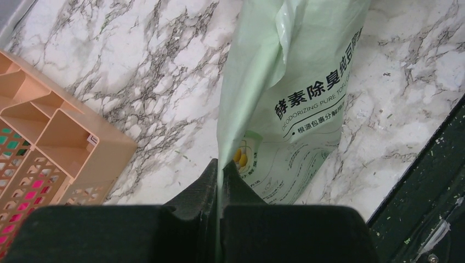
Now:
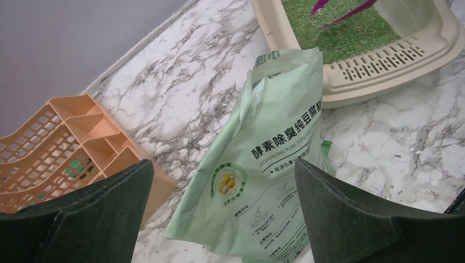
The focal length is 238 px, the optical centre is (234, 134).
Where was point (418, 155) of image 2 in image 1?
[409, 70]
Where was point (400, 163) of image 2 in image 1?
[389, 82]
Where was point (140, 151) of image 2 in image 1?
[81, 112]
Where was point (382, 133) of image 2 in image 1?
[369, 49]
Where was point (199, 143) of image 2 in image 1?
[154, 91]
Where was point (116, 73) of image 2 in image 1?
[29, 13]
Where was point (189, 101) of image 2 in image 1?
[132, 39]
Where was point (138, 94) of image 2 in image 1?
[66, 39]
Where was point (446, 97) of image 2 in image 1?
out of view
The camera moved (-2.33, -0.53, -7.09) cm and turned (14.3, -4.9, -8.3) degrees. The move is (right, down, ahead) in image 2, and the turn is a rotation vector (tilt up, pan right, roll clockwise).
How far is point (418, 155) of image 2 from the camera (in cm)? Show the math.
Match in image 1: (409, 70)
Lens distortion: small
Without the rotation = (409, 70) rotated by (-14.3, 4.9, 8.3) degrees = (442, 157)
Disparity in x = 442 - 418 = 24 px
Pixels from centre = 442 - 234 = 208 px
Depth = (focal length × move right - pixels from centre × move ahead) / disparity = (238 × (-2.33) - 208 × (-7.09)) / 24 = (-554.54 - (-1474.72)) / 24 = 920.18 / 24 = 38.3 cm
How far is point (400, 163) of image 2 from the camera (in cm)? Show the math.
Match in image 1: (389, 82)
Lens distortion: small
Without the rotation = (389, 82) rotated by (-14.3, 4.9, 8.3) degrees = (420, 166)
Disparity in x = 420 - 400 = 20 px
Pixels from centre = 420 - 234 = 186 px
Depth = (focal length × move right - pixels from centre × move ahead) / disparity = (238 × (-2.33) - 186 × (-7.09)) / 20 = (-554.54 - (-1318.74)) / 20 = 764.2 / 20 = 38.2 cm
